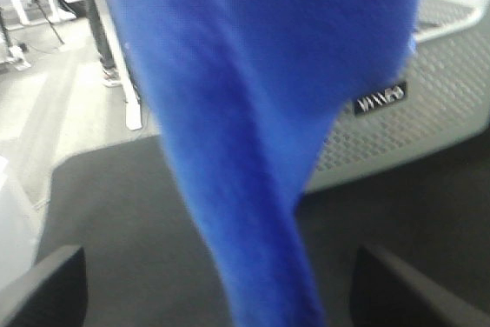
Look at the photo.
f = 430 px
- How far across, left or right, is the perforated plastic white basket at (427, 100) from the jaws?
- 8.9 inches right
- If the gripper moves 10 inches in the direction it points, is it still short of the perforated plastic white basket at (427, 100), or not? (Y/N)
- Y
